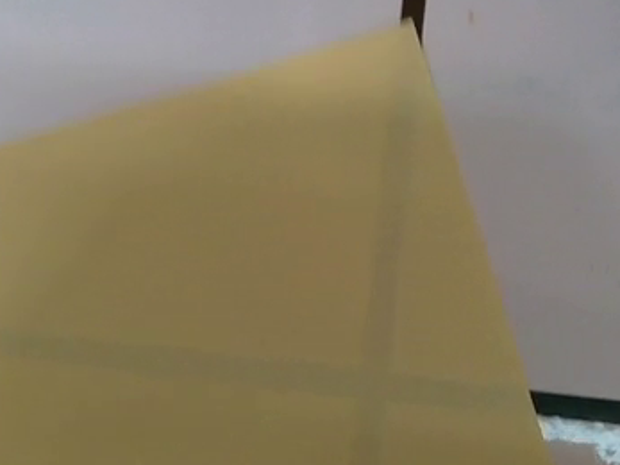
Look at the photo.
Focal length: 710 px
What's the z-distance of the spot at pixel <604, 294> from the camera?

about 4.5 in

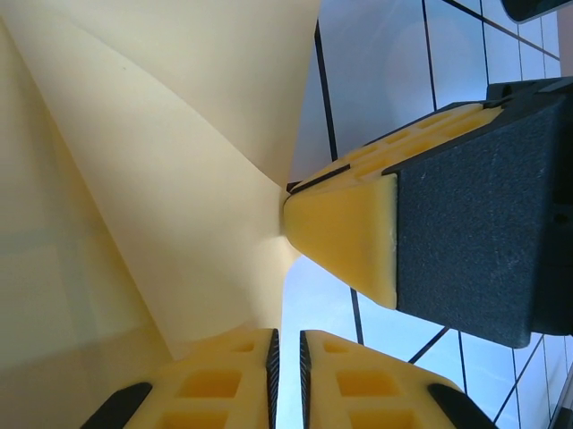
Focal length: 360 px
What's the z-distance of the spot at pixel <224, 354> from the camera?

about 3.0 in

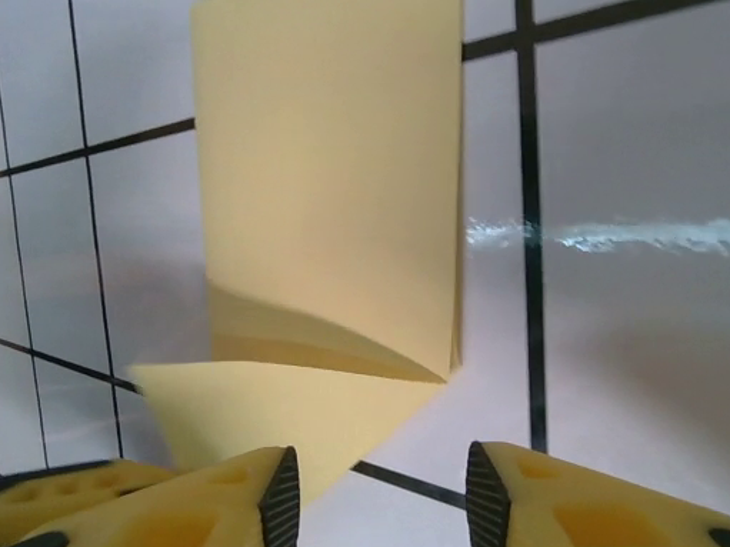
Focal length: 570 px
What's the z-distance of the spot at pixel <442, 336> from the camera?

about 5.1 in

